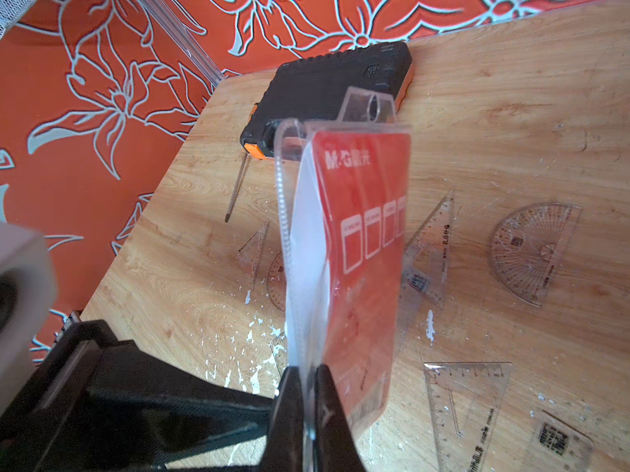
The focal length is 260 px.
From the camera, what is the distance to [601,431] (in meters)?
0.196

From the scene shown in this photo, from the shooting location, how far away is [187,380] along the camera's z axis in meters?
0.121

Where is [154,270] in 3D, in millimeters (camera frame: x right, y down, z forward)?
(-341, 67, 555)

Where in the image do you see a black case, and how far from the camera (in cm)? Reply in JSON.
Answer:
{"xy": [333, 82], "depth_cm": 41.9}

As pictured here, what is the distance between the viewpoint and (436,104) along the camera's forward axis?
378 mm

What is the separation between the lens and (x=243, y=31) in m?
0.625

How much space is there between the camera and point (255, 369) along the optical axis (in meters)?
0.349

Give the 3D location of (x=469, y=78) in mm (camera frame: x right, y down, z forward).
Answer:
(215, -204, 368)

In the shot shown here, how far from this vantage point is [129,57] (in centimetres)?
65.0

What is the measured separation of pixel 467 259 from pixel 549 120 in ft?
0.571

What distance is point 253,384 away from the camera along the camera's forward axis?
0.341m

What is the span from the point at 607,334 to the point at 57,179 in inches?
36.34

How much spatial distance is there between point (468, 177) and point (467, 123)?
0.079m

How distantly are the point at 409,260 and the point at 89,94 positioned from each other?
2.571ft

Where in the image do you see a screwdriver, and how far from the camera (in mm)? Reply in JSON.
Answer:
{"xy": [236, 192], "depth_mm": 525}

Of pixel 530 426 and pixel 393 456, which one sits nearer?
pixel 530 426

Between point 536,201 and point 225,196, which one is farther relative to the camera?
point 225,196

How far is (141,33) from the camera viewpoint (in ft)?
2.164

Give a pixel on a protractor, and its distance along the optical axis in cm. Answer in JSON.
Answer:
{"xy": [533, 253], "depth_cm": 25.6}

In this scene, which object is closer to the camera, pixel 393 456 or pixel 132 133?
pixel 393 456
